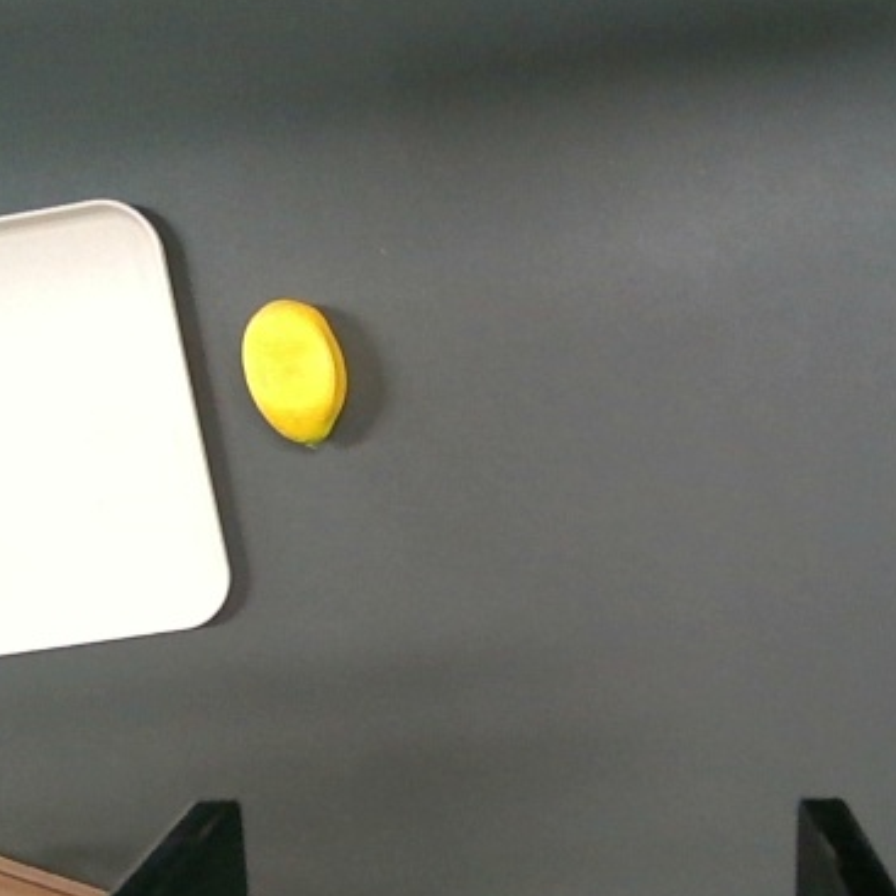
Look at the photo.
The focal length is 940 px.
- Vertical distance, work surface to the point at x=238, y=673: 0.0 cm
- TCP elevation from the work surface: 43.8 cm
